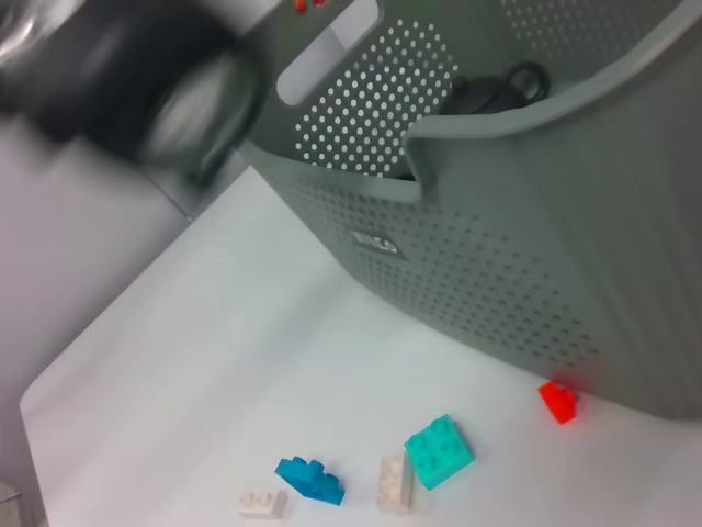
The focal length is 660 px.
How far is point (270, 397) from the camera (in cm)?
51.1
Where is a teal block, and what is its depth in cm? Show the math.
Position in the image: (437, 450)
Edges: (422, 430), (452, 475)
Apparent size = √((452 − 422)² + (475 − 430)²) = 54 px
True size ≈ 3.1 cm
Depth = focal length × true size / apparent size = 660 × 3.1 / 54 = 37.9 cm
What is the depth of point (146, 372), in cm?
65.1
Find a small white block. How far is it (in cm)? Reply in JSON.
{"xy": [259, 505], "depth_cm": 43.2}
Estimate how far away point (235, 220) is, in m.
0.774
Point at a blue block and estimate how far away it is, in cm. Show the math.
Position in the image: (305, 478)
Edges: (286, 459), (340, 502)
Apparent size = √((340 − 286)² + (502 − 459)²) = 69 px
True size ≈ 4.2 cm
Depth = focal length × true size / apparent size = 660 × 4.2 / 69 = 40.2 cm
